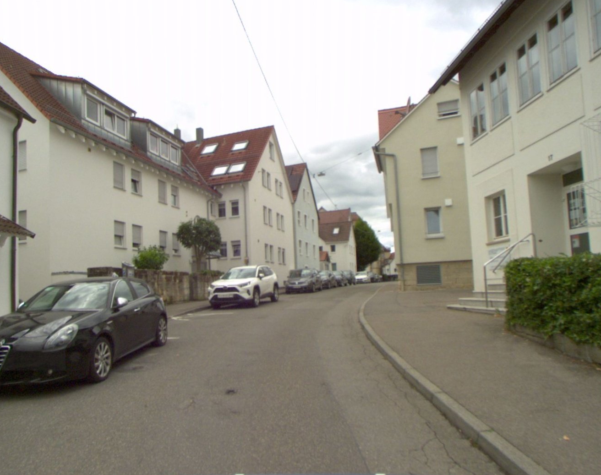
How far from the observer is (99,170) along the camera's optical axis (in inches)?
675

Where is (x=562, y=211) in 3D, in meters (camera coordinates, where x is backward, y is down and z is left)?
(-11.65, -0.60, -6.40)

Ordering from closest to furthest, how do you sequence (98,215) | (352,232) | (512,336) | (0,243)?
1. (512,336)
2. (0,243)
3. (98,215)
4. (352,232)

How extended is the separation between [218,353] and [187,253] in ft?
55.8

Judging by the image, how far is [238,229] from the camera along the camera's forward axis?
1087 inches

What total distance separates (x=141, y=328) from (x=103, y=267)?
11.4m

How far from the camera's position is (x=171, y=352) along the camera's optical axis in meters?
7.78

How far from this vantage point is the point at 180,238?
21.4 m

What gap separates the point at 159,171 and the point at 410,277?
1378 centimetres

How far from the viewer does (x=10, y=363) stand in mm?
4355

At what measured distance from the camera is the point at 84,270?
15729mm

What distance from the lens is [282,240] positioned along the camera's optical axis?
3397cm

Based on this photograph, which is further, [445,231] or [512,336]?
[445,231]

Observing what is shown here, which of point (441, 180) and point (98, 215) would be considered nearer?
point (98, 215)

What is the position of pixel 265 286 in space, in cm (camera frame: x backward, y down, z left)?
(-1696, 204, 155)

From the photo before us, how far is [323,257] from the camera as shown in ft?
163

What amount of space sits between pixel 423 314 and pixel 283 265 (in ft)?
73.4

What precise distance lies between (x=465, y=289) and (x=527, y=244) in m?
9.19

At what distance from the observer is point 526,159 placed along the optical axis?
11.8m

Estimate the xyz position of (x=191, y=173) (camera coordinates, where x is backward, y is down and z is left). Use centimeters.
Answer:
(-2643, -407, 719)

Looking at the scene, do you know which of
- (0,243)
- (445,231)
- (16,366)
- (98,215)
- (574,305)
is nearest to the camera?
(16,366)

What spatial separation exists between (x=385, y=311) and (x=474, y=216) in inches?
167

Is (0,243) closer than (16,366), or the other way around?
(16,366)
